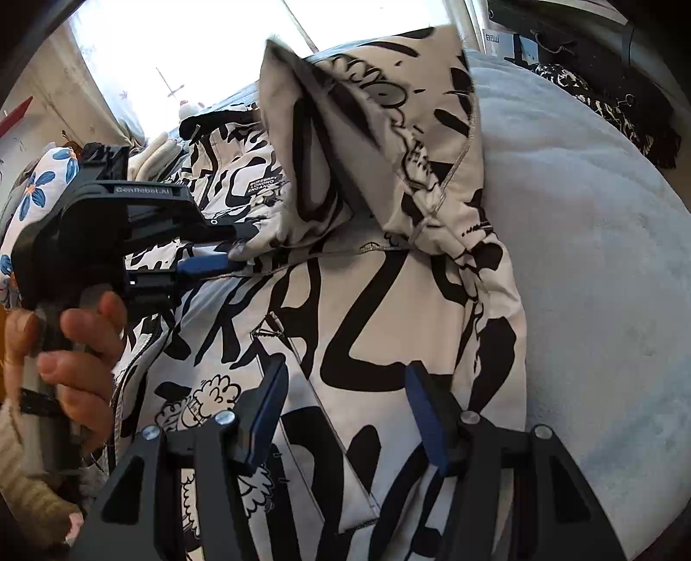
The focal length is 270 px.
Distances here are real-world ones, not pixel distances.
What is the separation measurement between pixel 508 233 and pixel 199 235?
0.640 feet

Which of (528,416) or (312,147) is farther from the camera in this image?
(312,147)

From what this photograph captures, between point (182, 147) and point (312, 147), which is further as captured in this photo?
point (182, 147)

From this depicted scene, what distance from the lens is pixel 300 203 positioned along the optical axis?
137 mm

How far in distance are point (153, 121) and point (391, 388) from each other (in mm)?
1614

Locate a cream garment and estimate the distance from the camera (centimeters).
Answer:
(156, 151), 41.0 centimeters

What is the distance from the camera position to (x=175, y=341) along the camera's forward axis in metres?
0.178

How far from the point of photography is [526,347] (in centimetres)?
10.5

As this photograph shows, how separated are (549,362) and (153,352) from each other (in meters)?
0.267

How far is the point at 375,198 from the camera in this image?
12.8 centimetres

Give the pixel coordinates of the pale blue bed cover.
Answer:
[596, 281]

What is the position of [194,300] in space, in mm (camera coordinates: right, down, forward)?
(-128, 3, 197)

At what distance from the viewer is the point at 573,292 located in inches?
4.35

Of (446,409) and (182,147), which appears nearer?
(446,409)

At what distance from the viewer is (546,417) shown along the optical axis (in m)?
0.085

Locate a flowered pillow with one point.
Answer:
[39,194]

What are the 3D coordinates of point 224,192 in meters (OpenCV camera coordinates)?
(-0.155, -0.133, 0.293)

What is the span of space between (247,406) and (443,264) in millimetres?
119

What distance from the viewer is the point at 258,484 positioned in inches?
3.84

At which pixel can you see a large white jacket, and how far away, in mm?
[367,311], 141 mm

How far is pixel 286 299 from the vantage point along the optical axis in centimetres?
16.7
